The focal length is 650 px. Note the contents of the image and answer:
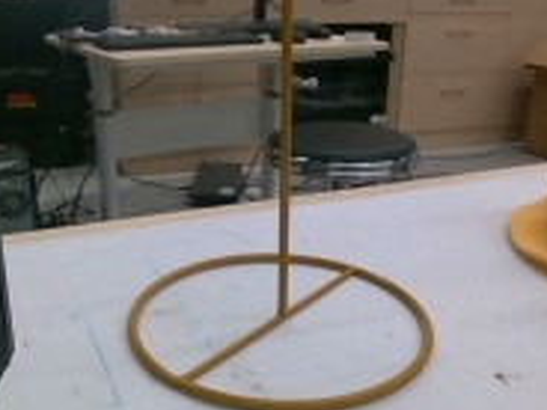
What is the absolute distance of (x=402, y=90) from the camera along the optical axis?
10.068ft

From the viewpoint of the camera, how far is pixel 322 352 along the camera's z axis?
0.33 meters

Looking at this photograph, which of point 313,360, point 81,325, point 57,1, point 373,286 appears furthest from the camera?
point 57,1

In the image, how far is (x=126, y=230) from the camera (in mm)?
471

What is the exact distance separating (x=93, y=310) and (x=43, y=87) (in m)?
2.55

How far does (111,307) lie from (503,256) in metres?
0.26

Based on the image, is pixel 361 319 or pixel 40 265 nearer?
pixel 361 319

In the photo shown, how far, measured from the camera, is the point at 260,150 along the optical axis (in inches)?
91.92

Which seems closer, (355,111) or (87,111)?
(87,111)

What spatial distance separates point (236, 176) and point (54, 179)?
878 mm

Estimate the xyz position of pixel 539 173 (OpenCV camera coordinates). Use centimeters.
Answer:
(25.4, -3.0, 63.3)

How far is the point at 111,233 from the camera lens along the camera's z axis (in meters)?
0.47

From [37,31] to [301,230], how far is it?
2636 millimetres

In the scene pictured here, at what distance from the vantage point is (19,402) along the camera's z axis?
280 mm

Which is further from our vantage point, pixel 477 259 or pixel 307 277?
pixel 477 259

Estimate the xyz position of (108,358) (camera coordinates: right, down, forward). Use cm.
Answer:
(-8.2, 7.6, 31.5)

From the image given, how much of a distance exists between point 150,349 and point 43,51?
9.032 ft

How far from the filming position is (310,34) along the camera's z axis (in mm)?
1887

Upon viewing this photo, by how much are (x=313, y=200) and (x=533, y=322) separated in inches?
8.83

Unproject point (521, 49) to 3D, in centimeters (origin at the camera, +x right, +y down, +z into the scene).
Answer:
(120.0, -75.7, 319.4)

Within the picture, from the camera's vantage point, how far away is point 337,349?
1.085 ft

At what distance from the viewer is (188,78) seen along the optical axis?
7.949 ft

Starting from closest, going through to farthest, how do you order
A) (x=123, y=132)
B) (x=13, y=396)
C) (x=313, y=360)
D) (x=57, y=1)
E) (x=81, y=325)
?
1. (x=13, y=396)
2. (x=313, y=360)
3. (x=81, y=325)
4. (x=123, y=132)
5. (x=57, y=1)
